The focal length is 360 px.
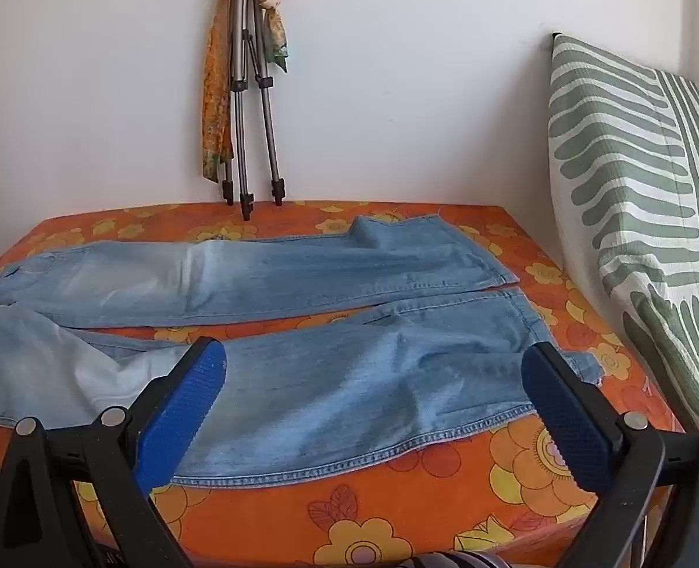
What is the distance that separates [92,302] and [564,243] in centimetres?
80.4

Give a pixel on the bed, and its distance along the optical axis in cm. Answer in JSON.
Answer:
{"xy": [428, 513], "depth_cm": 25.8}

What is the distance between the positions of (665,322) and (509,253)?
0.32 m

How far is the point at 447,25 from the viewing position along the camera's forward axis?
52.2 cm

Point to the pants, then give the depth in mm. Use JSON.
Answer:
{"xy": [311, 385], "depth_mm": 349}

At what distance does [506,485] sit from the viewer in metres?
0.27

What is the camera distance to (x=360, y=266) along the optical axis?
0.56 m

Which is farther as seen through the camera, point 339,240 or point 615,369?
point 339,240

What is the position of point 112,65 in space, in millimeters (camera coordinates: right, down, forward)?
(-491, -415, 506)

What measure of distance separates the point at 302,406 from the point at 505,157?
0.65 m

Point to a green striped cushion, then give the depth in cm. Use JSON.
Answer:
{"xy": [678, 234], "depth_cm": 48.9}

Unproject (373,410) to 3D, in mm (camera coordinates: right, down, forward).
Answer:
(22, 126, 342)

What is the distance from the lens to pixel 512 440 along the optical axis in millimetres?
312

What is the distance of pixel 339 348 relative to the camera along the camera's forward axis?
38.1cm

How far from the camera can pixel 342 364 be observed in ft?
1.20

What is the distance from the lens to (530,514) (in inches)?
9.67

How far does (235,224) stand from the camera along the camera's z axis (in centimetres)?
66.9

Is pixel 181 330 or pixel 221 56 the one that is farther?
pixel 221 56

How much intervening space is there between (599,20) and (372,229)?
0.71 meters

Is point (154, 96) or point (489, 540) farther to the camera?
point (154, 96)
